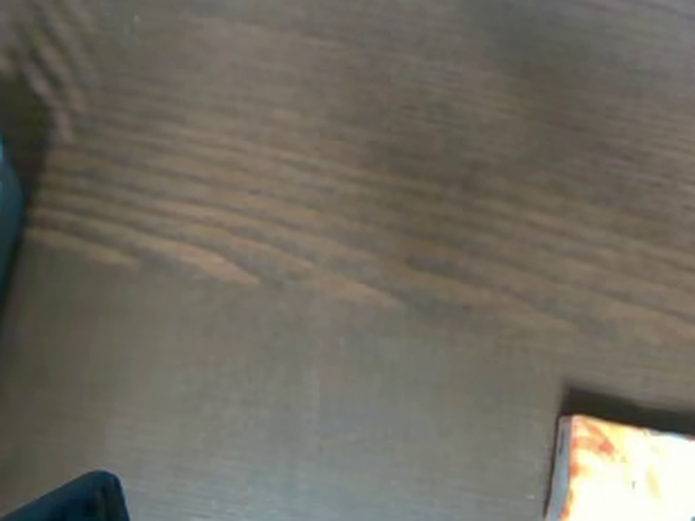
(1) So is point (63, 135) further from the camera than 20 inches, would you say? (yes/no)
Solution: No
(2) So is point (515, 195) further from the camera than 30 inches, would you say? (yes/no)
Solution: No
(3) So is point (34, 74) further from the camera than 40 inches, would you say? (yes/no)
Solution: No
(4) So is point (667, 242) further from the camera than 7.5 inches, would you say? (yes/no)
Solution: Yes
(5) So is point (289, 269) further from the camera than 11 inches, would you say? (yes/no)
Solution: Yes
(6) So is point (394, 260) further from the camera than 36 inches, would you say? (yes/no)
Solution: No
(7) Could you estimate how far point (372, 289) is from the camera, in inches? Round it.
Solution: 15
